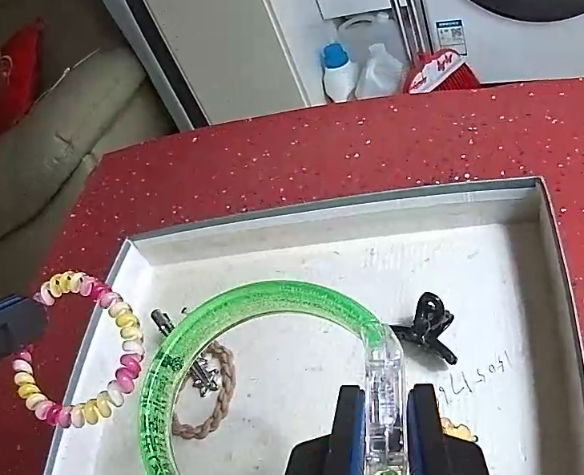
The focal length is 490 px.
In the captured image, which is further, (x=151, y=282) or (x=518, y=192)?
(x=151, y=282)

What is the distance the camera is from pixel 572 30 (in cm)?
100.5

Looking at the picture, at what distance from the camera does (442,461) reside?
76 mm

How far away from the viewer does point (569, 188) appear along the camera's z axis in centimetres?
28.2

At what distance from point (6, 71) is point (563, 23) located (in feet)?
4.876

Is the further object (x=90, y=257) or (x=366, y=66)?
(x=366, y=66)

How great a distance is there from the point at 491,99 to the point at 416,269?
18.3cm

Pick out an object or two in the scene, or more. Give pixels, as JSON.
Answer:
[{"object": "braided tan band", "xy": [210, 396]}, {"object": "green bangle", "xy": [171, 372]}, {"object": "shallow white tray", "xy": [542, 244]}]

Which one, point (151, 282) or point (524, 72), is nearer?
point (151, 282)

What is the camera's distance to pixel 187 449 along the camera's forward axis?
0.859ft

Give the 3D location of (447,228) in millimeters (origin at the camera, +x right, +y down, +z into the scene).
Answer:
(96, -6, 294)

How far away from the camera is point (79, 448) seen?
0.278m

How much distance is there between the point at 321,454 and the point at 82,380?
0.848ft

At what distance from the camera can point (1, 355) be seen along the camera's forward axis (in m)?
0.172

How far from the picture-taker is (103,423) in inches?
11.81

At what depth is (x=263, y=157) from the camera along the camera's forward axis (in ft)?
1.399

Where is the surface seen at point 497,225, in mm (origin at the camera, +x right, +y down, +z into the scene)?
(125, -9, 282)

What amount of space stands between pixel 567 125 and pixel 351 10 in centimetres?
101.3
